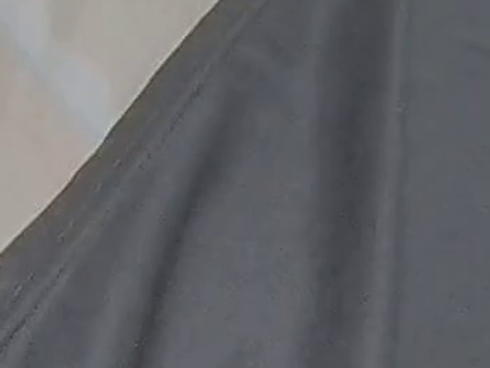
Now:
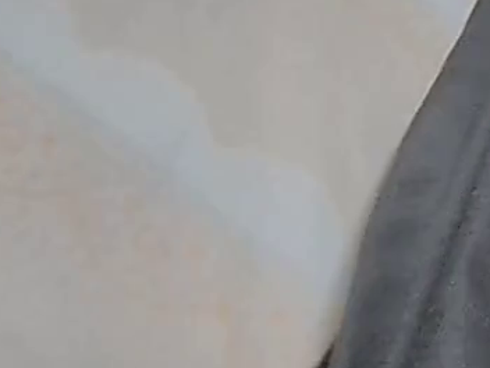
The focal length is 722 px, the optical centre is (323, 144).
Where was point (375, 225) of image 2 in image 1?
out of view
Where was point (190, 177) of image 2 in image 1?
out of view
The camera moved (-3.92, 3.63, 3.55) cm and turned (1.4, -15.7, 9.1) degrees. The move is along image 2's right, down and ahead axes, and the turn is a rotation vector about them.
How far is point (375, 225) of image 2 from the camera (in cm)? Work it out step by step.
In image 1: out of view, so can't triangulate
Depth by eye: about 12.4 cm
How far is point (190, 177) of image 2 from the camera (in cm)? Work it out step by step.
In image 1: out of view, so can't triangulate
Depth by eye: about 11.9 cm
